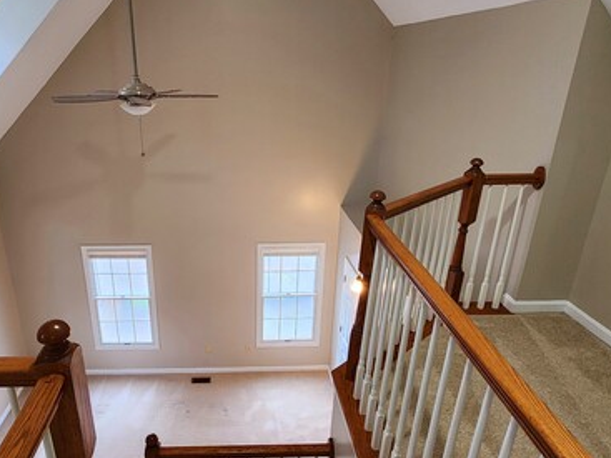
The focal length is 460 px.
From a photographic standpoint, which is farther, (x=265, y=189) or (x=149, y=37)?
(x=265, y=189)

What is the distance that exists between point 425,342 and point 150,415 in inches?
164

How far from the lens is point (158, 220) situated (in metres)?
5.65

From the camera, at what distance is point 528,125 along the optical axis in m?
3.19

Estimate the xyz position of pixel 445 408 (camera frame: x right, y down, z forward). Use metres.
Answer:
(0.64, 0.85, 2.28)

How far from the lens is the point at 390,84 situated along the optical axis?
551 cm

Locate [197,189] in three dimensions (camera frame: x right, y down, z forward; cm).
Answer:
(-136, -49, 556)

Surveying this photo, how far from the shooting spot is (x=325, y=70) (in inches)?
210

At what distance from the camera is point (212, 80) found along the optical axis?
5104 millimetres

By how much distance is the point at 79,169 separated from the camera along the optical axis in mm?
5212

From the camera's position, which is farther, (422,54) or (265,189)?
(265,189)

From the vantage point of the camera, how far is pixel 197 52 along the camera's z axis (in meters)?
4.98

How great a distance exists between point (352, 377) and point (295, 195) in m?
3.53

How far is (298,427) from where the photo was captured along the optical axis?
18.6 feet

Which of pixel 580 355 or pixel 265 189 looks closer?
pixel 580 355

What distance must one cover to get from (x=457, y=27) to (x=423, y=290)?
10.2ft

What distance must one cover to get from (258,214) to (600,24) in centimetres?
385

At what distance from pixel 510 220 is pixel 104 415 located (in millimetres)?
5073

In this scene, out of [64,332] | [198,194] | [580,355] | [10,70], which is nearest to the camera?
[64,332]

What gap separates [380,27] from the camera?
532 cm

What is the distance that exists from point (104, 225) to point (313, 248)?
8.94 feet

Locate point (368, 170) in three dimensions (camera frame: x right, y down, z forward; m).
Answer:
(0.73, -0.71, 5.83)

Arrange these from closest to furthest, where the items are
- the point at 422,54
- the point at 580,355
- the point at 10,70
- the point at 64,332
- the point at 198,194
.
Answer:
the point at 64,332 → the point at 580,355 → the point at 10,70 → the point at 422,54 → the point at 198,194
